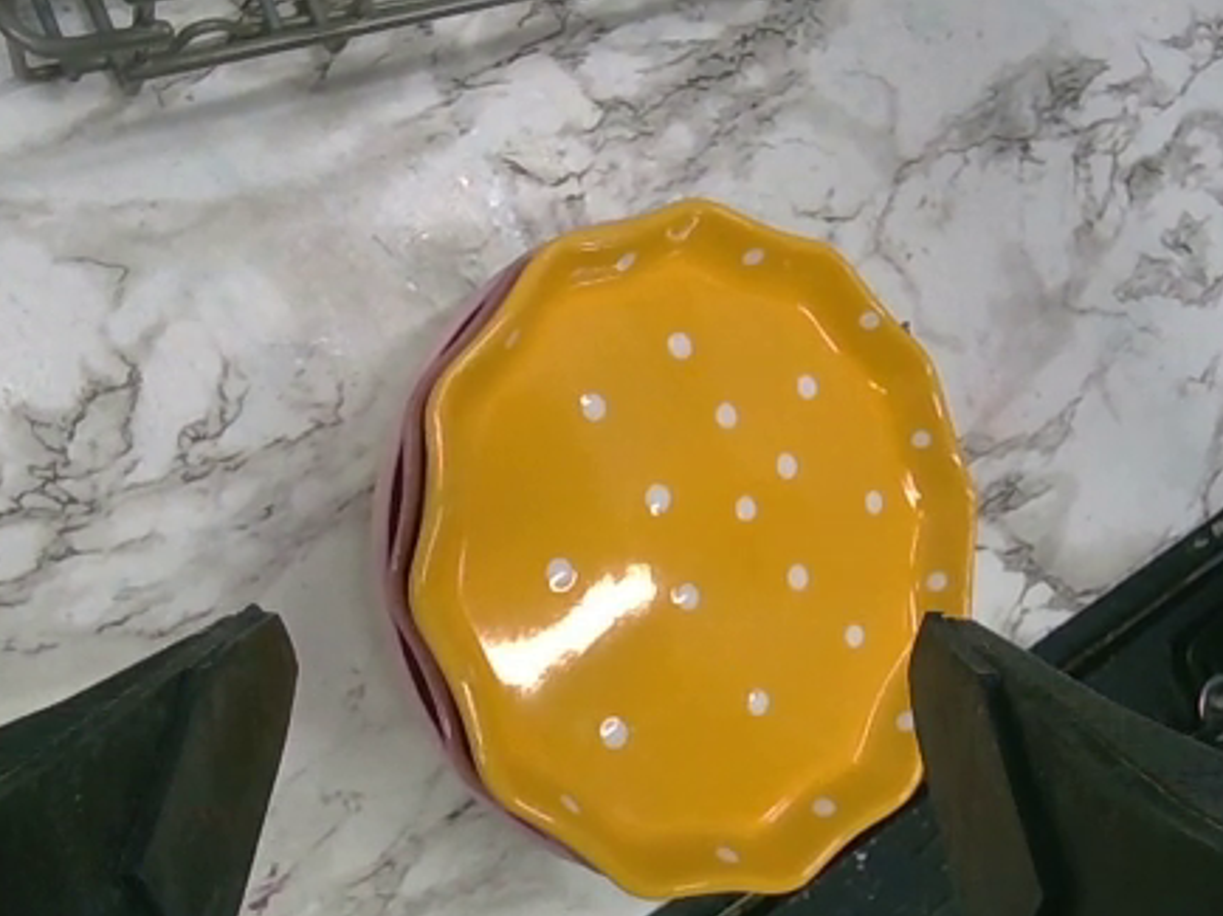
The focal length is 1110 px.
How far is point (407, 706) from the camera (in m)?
0.334
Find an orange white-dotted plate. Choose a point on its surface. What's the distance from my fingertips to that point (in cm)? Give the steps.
Where the fingertips would meet: at (599, 644), depth ≈ 14.9 cm
Orange white-dotted plate: at (700, 511), depth ≈ 32.5 cm
Forward = object depth − fingertip depth = 32.5 − 14.9 = 17.6 cm
Right of the fingertips ≈ 2.2 cm
Down from the fingertips ≈ -1.7 cm
Distance = √(forward² + right² + down²) = √(17.6² + 2.2² + (-1.7)²) = 17.8 cm
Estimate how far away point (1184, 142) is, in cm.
50.1
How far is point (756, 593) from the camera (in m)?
0.334
